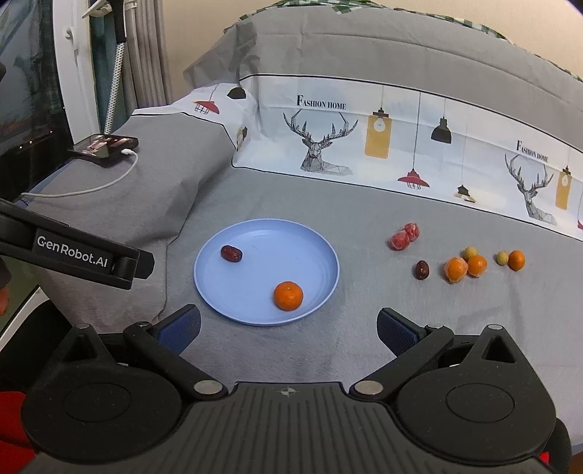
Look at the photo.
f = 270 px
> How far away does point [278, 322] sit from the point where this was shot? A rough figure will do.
30 cm
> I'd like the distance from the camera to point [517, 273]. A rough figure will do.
36 cm
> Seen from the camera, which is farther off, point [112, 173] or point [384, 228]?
point [384, 228]
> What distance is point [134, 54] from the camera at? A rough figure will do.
59 cm
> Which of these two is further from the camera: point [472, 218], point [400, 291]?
point [472, 218]
